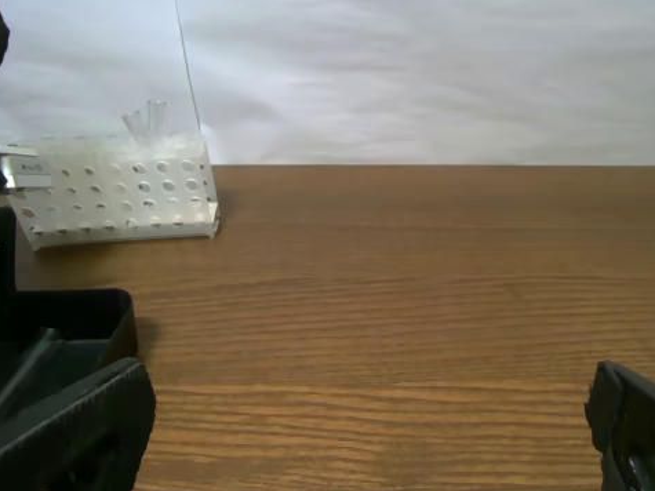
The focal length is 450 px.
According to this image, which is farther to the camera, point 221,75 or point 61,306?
point 221,75

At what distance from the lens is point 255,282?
1.358ft

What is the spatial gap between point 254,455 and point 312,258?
0.680ft

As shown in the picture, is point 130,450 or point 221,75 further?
point 221,75

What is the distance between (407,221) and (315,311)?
0.173 m

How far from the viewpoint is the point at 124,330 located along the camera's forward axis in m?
0.313

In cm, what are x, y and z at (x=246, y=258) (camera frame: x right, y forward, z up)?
(-7.8, 44.8, -1.3)

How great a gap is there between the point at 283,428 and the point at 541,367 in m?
0.185

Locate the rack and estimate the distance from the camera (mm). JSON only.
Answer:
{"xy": [116, 191], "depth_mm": 458}

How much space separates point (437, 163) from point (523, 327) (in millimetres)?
327

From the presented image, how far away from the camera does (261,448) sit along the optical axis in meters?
0.273

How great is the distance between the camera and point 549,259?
1.384 ft

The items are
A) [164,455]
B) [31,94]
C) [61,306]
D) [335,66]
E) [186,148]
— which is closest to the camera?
[164,455]

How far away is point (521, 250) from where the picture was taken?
43.8 cm

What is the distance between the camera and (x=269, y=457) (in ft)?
0.879

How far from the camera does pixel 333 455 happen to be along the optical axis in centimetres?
26.6

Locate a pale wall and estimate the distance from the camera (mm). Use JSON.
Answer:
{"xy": [483, 66], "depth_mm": 544}

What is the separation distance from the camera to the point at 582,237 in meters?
0.453

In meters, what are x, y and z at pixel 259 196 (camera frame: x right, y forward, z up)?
(-0.080, 0.559, 0.059)
